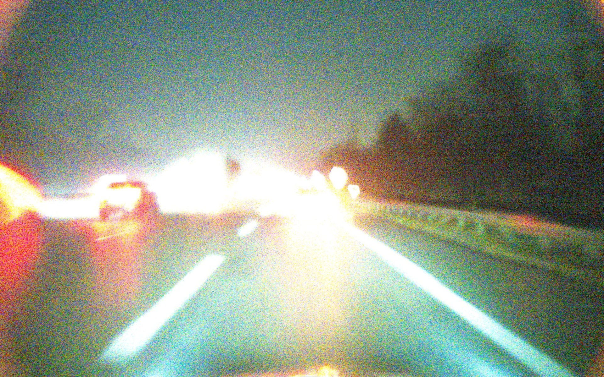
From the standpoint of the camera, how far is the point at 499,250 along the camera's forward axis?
1272 centimetres

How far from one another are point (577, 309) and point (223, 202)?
37.6 m

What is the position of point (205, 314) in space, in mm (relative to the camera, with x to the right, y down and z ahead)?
(-1229, 1490, 6168)

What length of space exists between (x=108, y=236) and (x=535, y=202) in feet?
50.6

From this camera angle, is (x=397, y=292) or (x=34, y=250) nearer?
(x=397, y=292)

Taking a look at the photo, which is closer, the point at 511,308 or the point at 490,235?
the point at 511,308

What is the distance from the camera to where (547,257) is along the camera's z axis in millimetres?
11089

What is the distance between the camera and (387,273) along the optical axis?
9220mm

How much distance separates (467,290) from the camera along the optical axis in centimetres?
770

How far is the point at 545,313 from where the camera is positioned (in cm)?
641

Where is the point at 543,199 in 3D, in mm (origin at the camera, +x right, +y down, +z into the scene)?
(9094, 493, 19527)

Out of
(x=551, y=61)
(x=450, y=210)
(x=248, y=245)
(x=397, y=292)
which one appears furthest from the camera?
(x=450, y=210)

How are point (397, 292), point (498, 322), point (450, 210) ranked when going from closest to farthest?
point (498, 322)
point (397, 292)
point (450, 210)

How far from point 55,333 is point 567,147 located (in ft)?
58.0

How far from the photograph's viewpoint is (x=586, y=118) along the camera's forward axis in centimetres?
1702

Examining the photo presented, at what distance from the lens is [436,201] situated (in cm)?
3192

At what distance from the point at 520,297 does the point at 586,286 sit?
2.34 metres

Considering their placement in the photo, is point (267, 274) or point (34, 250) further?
point (34, 250)

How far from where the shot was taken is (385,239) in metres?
15.0

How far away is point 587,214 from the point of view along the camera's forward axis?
16621 mm

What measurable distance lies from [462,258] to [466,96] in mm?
15511

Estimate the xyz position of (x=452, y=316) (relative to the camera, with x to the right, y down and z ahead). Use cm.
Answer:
(179, 154, 624)

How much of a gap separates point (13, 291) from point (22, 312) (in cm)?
145
